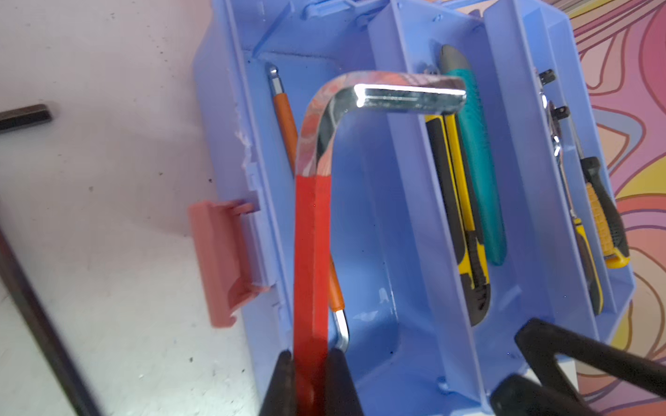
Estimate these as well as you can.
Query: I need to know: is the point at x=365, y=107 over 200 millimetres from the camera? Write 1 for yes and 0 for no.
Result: 0
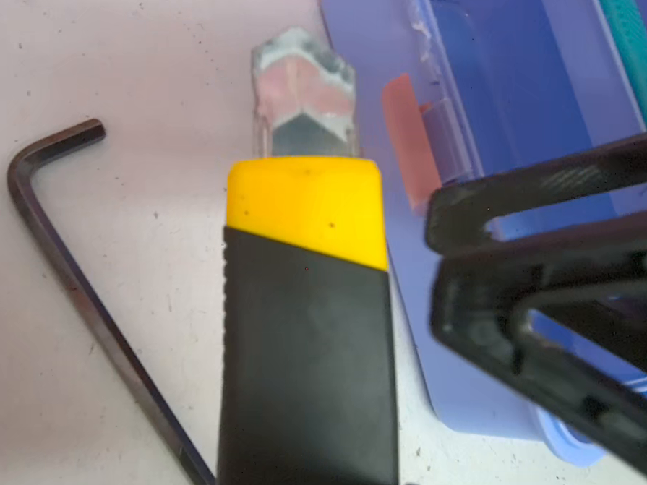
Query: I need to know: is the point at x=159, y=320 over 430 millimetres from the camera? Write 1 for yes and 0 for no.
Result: 0
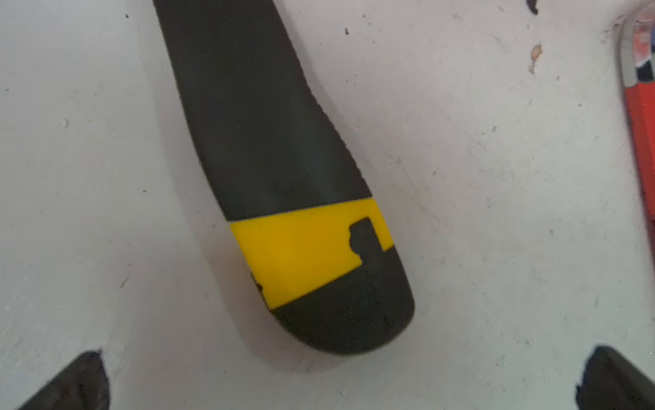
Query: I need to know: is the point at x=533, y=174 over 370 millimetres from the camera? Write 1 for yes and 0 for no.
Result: 0
